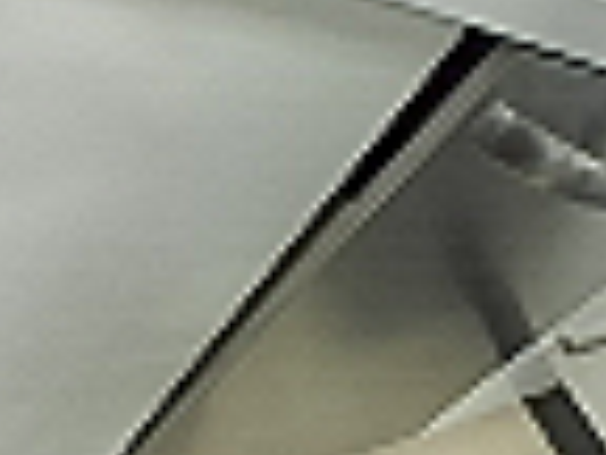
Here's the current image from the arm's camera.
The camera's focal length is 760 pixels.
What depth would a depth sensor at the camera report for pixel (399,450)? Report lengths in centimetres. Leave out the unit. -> 134.5
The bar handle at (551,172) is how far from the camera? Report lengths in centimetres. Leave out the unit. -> 43.7
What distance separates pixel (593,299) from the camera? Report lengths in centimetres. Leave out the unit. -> 98.2
